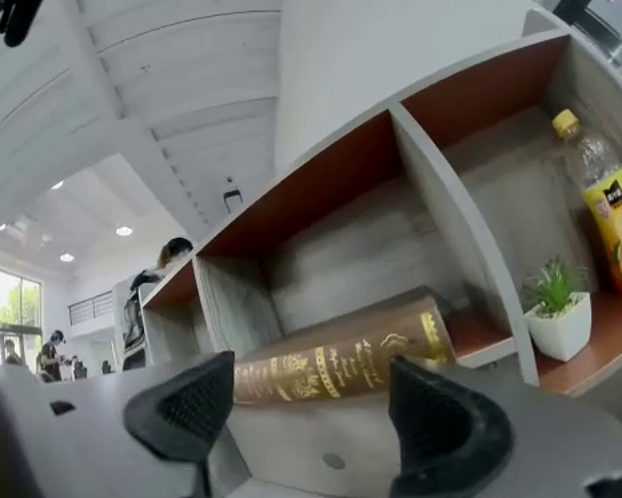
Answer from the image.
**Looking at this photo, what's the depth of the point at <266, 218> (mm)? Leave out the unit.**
255

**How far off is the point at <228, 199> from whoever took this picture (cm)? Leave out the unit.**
204.3

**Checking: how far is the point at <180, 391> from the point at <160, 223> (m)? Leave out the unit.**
5.183

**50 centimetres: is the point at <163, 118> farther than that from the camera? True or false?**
True.

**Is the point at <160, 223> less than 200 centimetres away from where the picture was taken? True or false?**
False.

